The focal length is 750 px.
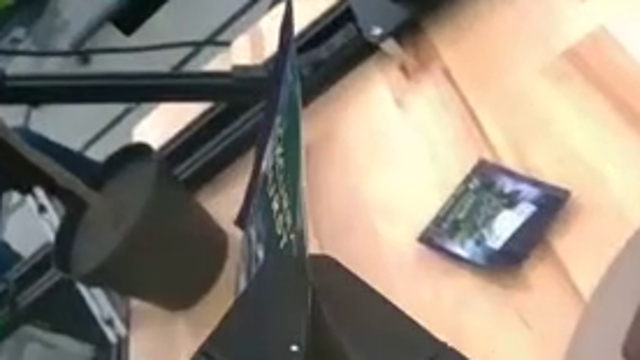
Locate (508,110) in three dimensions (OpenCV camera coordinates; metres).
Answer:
(0.117, -0.044, 0.492)

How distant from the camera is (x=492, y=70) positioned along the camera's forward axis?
20.52 inches

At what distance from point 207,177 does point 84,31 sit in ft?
1.310

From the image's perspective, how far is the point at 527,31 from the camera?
1.712 ft

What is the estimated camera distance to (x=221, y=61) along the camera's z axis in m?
0.784

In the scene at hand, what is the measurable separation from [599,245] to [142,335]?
1.201ft

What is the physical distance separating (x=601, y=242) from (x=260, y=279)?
34.1 cm

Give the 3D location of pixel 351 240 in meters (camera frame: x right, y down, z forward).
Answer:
(0.019, 0.041, 0.519)

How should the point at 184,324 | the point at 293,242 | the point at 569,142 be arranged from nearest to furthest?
the point at 293,242, the point at 569,142, the point at 184,324

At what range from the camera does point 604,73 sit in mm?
461

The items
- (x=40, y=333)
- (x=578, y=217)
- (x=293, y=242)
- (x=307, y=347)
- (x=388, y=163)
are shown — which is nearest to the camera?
(x=307, y=347)

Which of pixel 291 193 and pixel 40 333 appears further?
pixel 40 333

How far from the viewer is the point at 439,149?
0.512 metres

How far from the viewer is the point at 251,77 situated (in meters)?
0.623

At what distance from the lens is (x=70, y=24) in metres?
1.001

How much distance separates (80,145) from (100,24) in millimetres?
312

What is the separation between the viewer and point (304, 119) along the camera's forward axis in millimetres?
635

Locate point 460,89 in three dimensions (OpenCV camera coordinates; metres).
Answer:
(0.095, -0.063, 0.533)

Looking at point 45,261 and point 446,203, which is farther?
point 45,261

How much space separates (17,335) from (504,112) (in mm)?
540

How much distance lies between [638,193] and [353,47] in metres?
0.278

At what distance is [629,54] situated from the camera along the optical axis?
0.456 metres

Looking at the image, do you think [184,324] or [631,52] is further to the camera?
[184,324]
